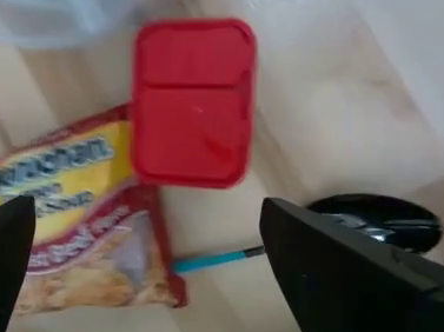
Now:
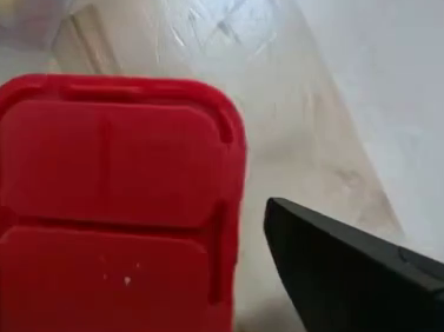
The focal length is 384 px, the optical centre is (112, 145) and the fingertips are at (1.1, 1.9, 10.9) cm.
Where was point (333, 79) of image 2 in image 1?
[364, 18]
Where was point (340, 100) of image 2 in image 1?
[370, 31]
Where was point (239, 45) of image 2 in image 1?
[294, 2]
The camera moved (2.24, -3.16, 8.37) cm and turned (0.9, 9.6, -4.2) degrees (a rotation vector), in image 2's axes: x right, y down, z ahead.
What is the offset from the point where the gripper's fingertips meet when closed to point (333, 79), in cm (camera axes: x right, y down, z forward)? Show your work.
Match in image 1: (364, 18)
Lens distortion: small
With the camera's turn undone = (364, 18) rotated by (-0.9, -9.6, 4.2) degrees = (287, 50)
Shift in x = 287 - 333 = -46 px
Pixels from centre = 287 - 112 = 175 px
Depth = (focal length * move right - pixels from centre * move ahead) / shift = (384 * 2.24 - 175 * 8.37) / (-46) = (860.16 - 1464.75) / (-46) = -604.59 / (-46) = 13.1 cm
Right of the camera = (x - centre x) * depth / focal length = (333 - 112) * 13.1 / 384 = 7.5 cm
Down from the camera = (y - centre y) * depth / focal length = (79 - 145) * 13.1 / 384 = -2.3 cm
Offset = (right, down, depth) - fingertips = (7.5, -2.3, 13.1) - (1.1, 1.9, 10.9) = (6.4, -4.2, 2.2) cm
Would the fingertips close on that exact spot? no
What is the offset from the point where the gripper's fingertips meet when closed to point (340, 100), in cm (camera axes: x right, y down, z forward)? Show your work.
Match in image 1: (370, 31)
Lens distortion: small
With the camera's turn undone = (370, 31) rotated by (-0.9, -9.6, 4.2) degrees = (291, 63)
Shift in x = 291 - 340 = -49 px
Pixels from centre = 291 - 112 = 179 px
Depth = (focal length * move right - pixels from centre * move ahead) / shift = (384 * 2.24 - 179 * 8.37) / (-49) = (860.16 - 1498.23) / (-49) = -638.07 / (-49) = 13.0 cm
Right of the camera = (x - centre x) * depth / focal length = (340 - 112) * 13.0 / 384 = 7.7 cm
Down from the camera = (y - centre y) * depth / focal length = (100 - 145) * 13.0 / 384 = -1.5 cm
Offset = (right, down, depth) - fingertips = (7.7, -1.5, 13.0) - (1.1, 1.9, 10.9) = (6.6, -3.4, 2.1) cm
Would the fingertips close on that exact spot? no
